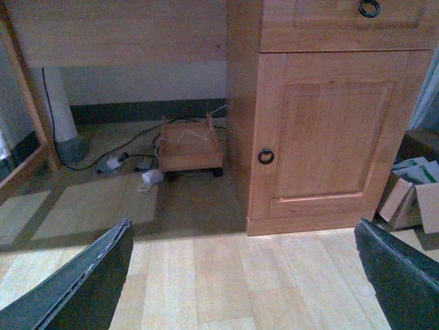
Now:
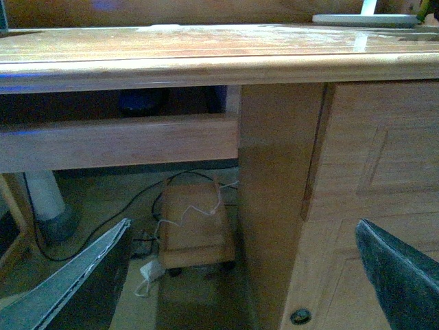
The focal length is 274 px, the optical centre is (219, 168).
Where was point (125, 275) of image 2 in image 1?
on the gripper
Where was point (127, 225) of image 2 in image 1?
on the gripper
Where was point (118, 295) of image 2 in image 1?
on the gripper
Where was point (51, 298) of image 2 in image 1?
on the gripper
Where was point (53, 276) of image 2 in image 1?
on the gripper
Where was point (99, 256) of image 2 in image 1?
on the gripper
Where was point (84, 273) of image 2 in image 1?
on the gripper
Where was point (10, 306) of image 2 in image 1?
on the gripper
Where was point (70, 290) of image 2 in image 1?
on the gripper
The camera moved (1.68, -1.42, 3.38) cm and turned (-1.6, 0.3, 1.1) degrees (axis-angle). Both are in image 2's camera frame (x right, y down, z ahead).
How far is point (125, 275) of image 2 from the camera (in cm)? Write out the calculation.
Same point in image 1: it moves with the camera, so can't triangulate
Depth by eye ≈ 9.3 cm
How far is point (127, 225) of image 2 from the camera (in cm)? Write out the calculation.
Same point in image 1: it moves with the camera, so can't triangulate
Depth by eye ≈ 9.6 cm
